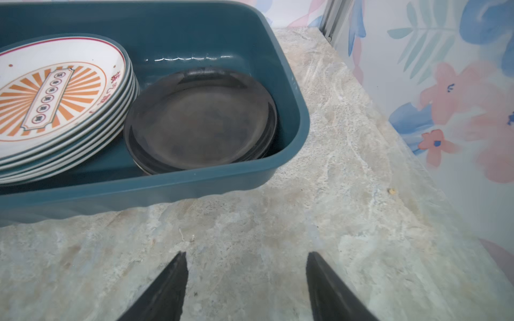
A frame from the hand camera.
[request] Is the dark teal plastic bin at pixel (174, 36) to your left, gripper-wise? Reply YES or NO.
[reply] YES.
[request] Is the orange sunburst to your left, gripper-wise? Reply YES or NO.
[reply] YES.
[request] Is the black plate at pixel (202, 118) to your left, gripper-wise? Reply YES or NO.
[reply] YES.
[request] How far forward of the tool tip is the black plate, along the tool axis? Roughly is fine.
[reply] 140 mm.
[request] To aim straight at the black plate, how far up or down in the tool frame should the gripper travel? Roughly is fine.
[reply] Up 36 mm.
[request] which way in the cam pic up or down so the jaws face the orange sunburst
[reply] Up.
[request] How far ahead of the fingertips, in the direction they point, is the orange sunburst? Roughly is fine.
[reply] 156 mm.
